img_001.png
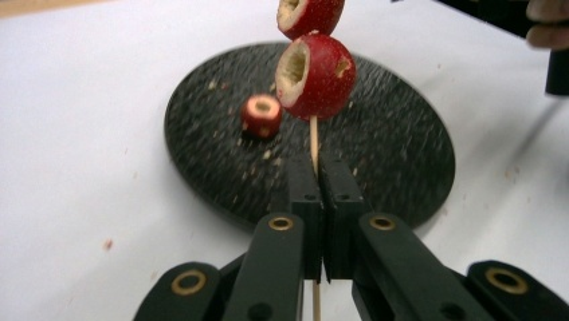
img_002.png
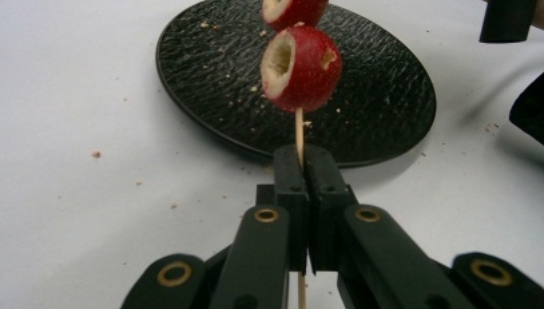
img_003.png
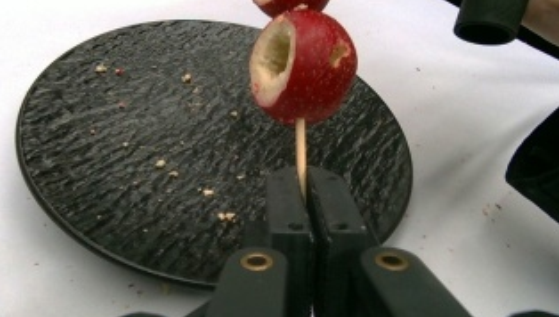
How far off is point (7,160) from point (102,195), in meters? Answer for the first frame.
0.070 m
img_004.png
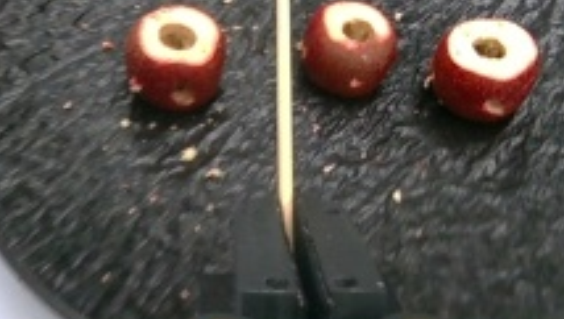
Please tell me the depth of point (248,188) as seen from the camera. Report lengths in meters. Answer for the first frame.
0.175 m
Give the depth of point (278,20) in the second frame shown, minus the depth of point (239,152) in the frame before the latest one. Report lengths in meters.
-0.106 m
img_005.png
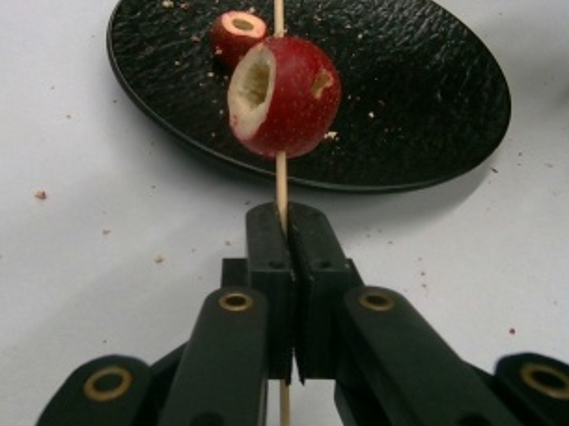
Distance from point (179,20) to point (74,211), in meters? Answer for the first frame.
0.246 m
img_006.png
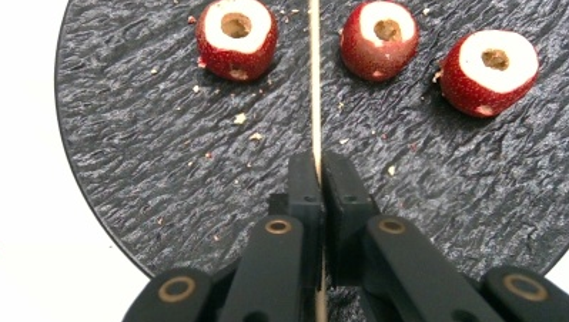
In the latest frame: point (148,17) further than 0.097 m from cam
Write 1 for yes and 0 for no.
1
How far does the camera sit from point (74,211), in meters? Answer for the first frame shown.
0.169 m
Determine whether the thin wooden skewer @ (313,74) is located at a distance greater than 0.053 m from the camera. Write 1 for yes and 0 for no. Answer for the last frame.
1
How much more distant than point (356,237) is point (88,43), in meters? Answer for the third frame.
0.156 m
